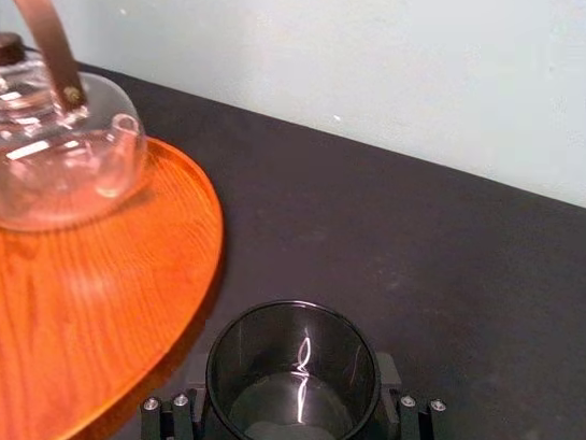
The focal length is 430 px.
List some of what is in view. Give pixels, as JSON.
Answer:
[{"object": "glass", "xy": [294, 377]}]

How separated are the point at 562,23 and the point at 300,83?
220 mm

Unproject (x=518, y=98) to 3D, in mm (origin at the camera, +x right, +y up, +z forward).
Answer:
(174, 94, 337)

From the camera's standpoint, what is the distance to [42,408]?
0.206m

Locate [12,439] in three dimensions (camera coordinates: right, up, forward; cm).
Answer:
(-13.6, -10.7, 19.4)

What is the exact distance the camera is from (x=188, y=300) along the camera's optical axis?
0.853 feet

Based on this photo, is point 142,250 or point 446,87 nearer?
point 142,250

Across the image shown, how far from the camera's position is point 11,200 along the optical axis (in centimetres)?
28.2

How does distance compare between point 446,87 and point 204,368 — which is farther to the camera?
point 446,87

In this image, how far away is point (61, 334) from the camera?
24.1 centimetres

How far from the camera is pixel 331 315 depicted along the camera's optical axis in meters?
0.185

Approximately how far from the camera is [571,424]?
0.678ft

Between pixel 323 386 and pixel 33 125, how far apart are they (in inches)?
9.60

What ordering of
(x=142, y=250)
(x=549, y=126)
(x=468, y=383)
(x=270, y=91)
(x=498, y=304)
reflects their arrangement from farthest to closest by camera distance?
(x=270, y=91)
(x=549, y=126)
(x=142, y=250)
(x=498, y=304)
(x=468, y=383)

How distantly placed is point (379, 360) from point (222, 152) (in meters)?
0.284

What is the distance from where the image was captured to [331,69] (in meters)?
0.406

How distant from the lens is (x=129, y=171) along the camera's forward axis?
0.994 feet

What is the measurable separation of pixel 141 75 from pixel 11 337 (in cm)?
40.7
